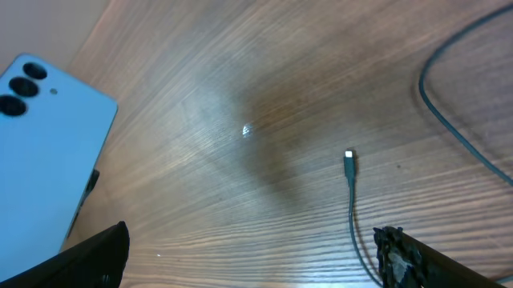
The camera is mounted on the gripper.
**To line the hand up with the phone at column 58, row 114, how far left or right, and how far up or down (mm)? A rough figure will do.**
135 millimetres left, 16 millimetres up

**Give the along-axis distance from the fingertip plane to the phone. Report lengths in mm. A rough figure will do.**
Approximately 96 millimetres

